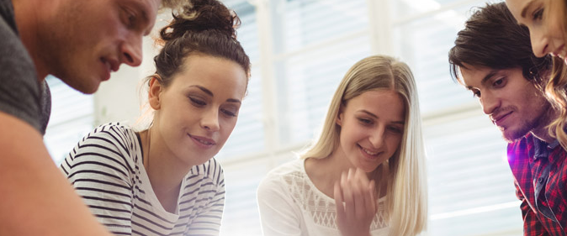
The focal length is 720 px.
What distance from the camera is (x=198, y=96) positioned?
184 cm

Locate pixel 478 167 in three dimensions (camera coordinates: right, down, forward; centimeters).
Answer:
(111, 28, 398)

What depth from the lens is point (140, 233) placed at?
1.65 meters

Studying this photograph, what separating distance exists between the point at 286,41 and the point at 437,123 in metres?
1.40

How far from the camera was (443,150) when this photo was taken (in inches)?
163

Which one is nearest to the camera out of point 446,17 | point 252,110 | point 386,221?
point 386,221

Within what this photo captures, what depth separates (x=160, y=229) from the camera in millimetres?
1678

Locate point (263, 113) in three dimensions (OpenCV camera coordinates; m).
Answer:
(-0.13, -0.03, 4.97)

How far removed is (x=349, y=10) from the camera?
15.8 ft

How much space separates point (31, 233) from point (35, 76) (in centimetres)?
16

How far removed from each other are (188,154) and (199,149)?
0.03m

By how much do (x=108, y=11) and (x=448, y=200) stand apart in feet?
11.0

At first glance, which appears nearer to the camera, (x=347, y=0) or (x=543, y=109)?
(x=543, y=109)

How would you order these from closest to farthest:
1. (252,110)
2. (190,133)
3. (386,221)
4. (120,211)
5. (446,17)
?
1. (120,211)
2. (190,133)
3. (386,221)
4. (446,17)
5. (252,110)

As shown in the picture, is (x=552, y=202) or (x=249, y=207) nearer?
(x=552, y=202)

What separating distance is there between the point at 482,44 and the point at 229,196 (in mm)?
3682

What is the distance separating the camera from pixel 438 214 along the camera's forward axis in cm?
408

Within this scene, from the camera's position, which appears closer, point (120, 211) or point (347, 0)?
point (120, 211)

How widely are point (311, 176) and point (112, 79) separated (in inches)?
145

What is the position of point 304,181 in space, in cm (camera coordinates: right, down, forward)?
(7, 19, 216)

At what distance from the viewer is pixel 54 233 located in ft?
2.03

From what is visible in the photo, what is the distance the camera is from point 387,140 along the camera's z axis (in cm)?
209

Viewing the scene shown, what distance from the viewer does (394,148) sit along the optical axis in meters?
2.12
